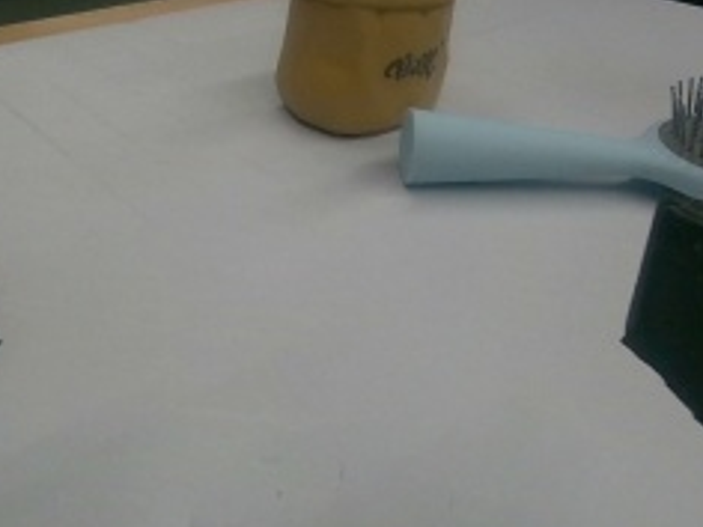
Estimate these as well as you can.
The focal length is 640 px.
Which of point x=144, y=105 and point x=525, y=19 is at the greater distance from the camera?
Point x=525, y=19
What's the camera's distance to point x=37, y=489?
14.2cm
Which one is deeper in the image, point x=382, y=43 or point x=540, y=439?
Point x=382, y=43
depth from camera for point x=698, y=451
17.6cm
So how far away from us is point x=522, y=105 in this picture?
35.6cm
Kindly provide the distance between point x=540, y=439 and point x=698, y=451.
4.1cm
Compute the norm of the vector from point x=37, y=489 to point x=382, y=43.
22.0cm
